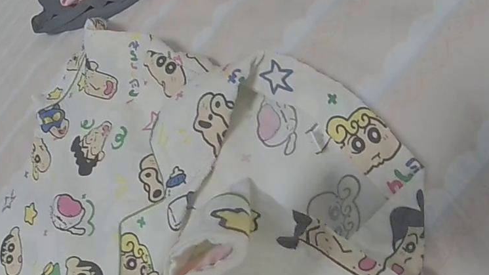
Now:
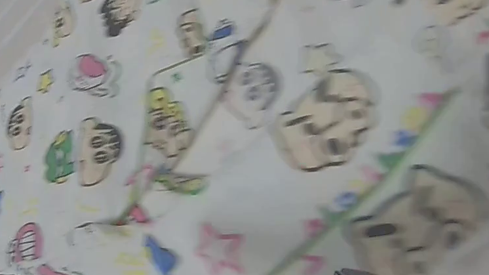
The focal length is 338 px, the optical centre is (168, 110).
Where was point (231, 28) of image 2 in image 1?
[183, 176]
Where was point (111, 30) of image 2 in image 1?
[83, 169]
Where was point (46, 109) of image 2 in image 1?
[34, 241]
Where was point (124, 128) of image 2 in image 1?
[102, 265]
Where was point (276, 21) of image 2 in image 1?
[219, 170]
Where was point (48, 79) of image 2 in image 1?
[32, 211]
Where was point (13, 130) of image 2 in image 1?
[6, 258]
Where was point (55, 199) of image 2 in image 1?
out of view
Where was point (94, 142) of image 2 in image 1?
out of view
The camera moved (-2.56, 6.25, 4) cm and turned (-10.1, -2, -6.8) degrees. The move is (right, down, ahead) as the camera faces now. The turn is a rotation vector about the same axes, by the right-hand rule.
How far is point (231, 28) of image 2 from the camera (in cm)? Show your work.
Same point in image 1: (183, 176)
Lens distortion: small
Corrected for the turn = (183, 176) rotated by (10.1, 2, 6.8) degrees = (190, 118)
Shift in y = 118 - 28 = 90 px
Pixels from centre = 118 - 110 = 8 px
Depth = (focal length * move down - pixels from centre * move ahead) / shift = (338 * 6.25 - 8 * 4) / 90 = (2112.5 - 32) / 90 = 2080.5 / 90 = 23.1 cm
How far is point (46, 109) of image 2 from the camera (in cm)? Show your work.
Same point in image 1: (34, 241)
Lens distortion: too large to triangulate
Depth by eye ≈ 32.2 cm
